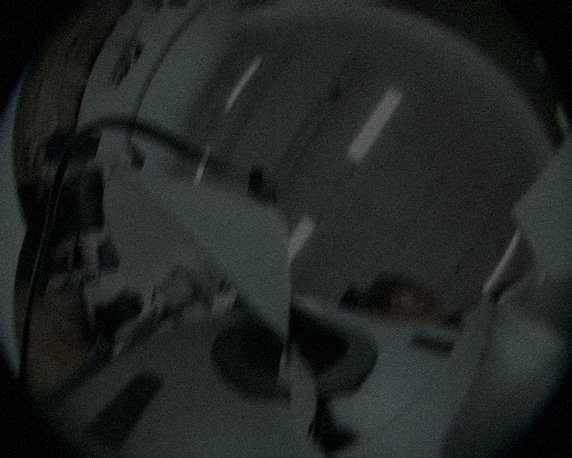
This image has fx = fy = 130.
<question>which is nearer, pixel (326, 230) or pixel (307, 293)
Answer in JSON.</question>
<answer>{"estimate": "pixel (326, 230)"}</answer>
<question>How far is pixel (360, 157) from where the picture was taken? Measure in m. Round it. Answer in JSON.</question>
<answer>{"estimate_m": 1.4}</answer>
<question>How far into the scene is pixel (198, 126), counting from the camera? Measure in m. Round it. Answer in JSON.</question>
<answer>{"estimate_m": 2.8}</answer>
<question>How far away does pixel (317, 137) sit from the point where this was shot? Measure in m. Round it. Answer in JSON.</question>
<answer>{"estimate_m": 2.3}</answer>
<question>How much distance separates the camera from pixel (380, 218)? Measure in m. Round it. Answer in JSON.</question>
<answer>{"estimate_m": 2.3}</answer>
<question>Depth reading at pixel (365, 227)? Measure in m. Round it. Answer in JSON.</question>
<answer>{"estimate_m": 2.4}</answer>
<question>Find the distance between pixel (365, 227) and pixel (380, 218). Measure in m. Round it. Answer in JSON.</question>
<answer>{"estimate_m": 0.3}</answer>
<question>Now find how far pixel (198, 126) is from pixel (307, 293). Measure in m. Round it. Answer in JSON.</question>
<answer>{"estimate_m": 5.3}</answer>
